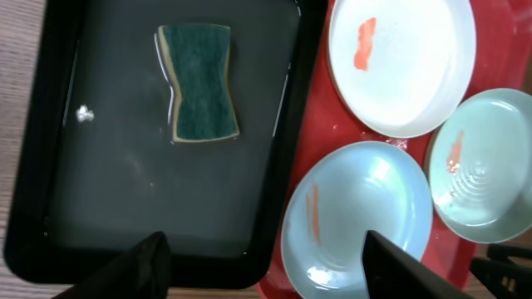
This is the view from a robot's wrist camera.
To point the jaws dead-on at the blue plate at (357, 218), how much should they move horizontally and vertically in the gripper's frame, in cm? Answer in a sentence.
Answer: Aligning the claw with the blue plate at (357, 218) in gripper coordinates takes 10.1 centimetres to the right and 12.7 centimetres down.
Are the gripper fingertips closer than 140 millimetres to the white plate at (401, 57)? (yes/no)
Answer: no
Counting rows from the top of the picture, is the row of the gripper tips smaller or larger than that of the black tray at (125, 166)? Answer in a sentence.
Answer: The row number is larger for the gripper tips.
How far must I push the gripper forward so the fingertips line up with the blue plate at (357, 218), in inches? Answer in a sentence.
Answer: Only counting the approach direction, the blue plate at (357, 218) is forward of the fingertip plane by 6.5 inches.
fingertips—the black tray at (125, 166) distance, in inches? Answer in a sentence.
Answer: The gap from the gripper tips to the black tray at (125, 166) is around 6.9 inches.
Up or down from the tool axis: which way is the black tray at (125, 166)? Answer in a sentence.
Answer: To aim directly at the black tray at (125, 166), the end effector must shift, in its own frame, down.
